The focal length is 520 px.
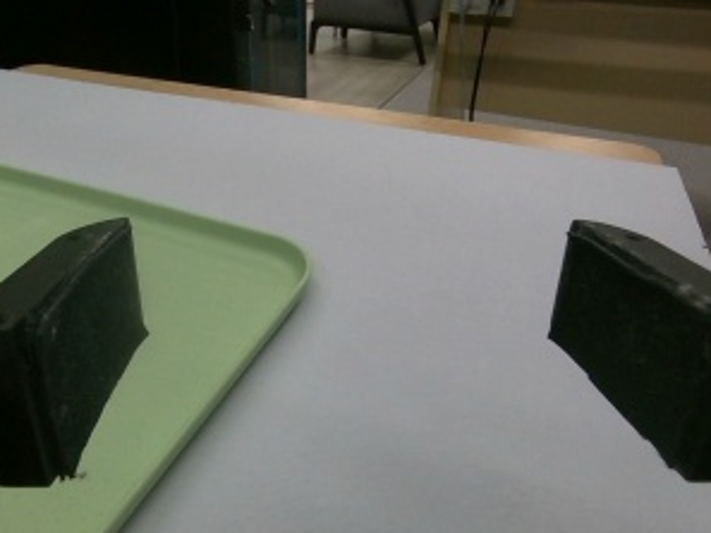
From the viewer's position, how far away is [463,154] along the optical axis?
1.422 ft

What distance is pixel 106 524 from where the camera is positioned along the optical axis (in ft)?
0.507

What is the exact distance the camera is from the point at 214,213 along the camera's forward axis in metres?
0.339

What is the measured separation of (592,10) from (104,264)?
4.940 feet

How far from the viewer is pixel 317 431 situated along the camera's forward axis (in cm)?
20.4

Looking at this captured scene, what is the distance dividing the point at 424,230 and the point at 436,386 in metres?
0.129

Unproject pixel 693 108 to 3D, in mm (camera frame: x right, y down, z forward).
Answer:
(847, -398, 1360)

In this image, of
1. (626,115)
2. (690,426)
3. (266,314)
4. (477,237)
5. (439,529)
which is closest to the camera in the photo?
(690,426)

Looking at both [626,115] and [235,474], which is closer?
[235,474]

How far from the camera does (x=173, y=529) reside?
0.552ft

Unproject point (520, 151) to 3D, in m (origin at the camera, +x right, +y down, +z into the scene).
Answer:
(0.136, -0.096, 0.442)

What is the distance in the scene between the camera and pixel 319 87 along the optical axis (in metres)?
2.576

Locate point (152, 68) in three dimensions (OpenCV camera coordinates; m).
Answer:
(-0.553, -0.541, 1.373)

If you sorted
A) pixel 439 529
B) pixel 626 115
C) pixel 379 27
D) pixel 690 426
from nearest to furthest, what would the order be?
pixel 690 426 < pixel 439 529 < pixel 626 115 < pixel 379 27

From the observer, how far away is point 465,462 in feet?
0.640

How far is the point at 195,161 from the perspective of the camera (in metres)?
0.405

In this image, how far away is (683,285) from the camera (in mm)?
84

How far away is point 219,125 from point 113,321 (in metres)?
0.420

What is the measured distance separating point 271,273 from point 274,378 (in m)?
0.072

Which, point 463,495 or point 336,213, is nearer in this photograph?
point 463,495

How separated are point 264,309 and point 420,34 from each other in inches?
124.87

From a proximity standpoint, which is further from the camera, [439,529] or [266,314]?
[266,314]

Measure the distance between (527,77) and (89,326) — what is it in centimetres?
152.1
